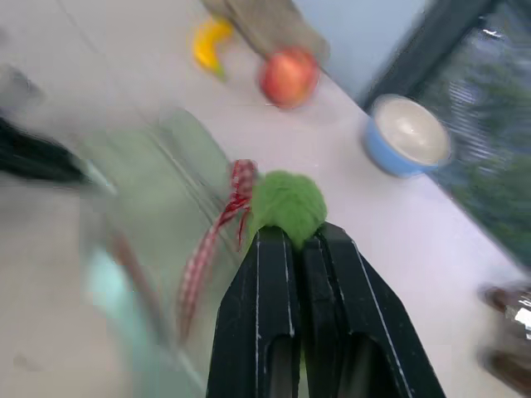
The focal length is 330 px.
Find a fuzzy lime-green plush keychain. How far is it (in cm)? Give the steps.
Position in the image: (288, 201)
Edges: (251, 205), (326, 214)
Apparent size = sqrt((326 - 251)**2 + (214 - 205)**2) = 76 px
Actual size ~ 2.2 cm
Distance from the camera = focal length * actual size / apparent size = 330 * 2.2 / 76 = 9.6 cm
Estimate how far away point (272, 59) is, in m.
0.469
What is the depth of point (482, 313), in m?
0.400
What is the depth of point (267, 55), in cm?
53.9
